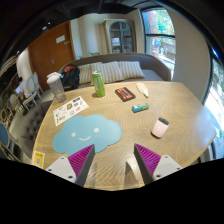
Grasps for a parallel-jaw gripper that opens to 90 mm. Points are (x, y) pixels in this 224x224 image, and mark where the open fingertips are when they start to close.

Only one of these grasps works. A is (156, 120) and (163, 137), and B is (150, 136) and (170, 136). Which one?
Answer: A

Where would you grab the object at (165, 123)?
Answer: [[152, 124], [167, 132]]

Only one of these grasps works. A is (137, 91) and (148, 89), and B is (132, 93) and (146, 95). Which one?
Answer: A

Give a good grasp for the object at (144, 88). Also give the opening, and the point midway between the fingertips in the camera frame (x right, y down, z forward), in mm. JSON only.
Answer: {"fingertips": [[136, 90], [148, 89]], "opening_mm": 83, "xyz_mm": [198, -142, 532]}

